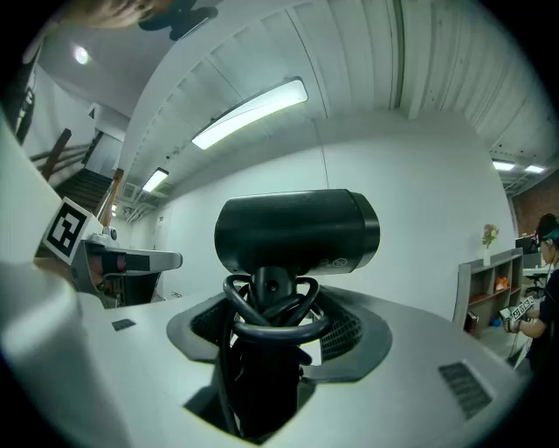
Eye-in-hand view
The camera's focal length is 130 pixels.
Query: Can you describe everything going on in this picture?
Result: A fisheye view shows a black cylindrical device in the middle, with dark cables coiled beneath it and a pale surface around it. A black-and-white square marker is on the left, and a staircase is visible behind it. On the right, a person in dark clothing is beside a grey shelf with flowers on top.
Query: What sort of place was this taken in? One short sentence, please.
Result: It was taken indoors, in a room with white walls and a ribbed white ceiling.
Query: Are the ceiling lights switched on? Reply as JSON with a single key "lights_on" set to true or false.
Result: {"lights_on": true}
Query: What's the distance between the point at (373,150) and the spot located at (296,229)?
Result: 1331 mm
